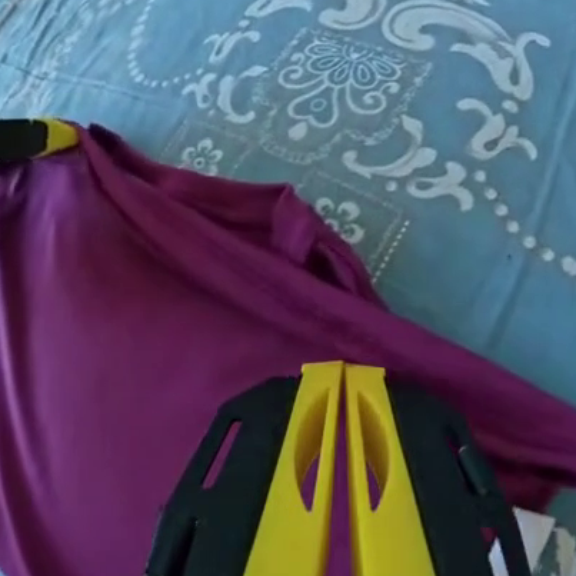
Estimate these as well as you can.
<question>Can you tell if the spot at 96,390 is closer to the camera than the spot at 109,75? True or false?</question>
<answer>True</answer>
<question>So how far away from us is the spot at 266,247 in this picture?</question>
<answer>Approx. 36.7 cm</answer>
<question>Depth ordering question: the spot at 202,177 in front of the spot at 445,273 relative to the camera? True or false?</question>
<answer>False</answer>
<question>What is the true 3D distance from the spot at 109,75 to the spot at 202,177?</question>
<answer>Approx. 35.6 cm</answer>
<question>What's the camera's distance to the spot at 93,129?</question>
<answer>Approx. 50.0 cm</answer>
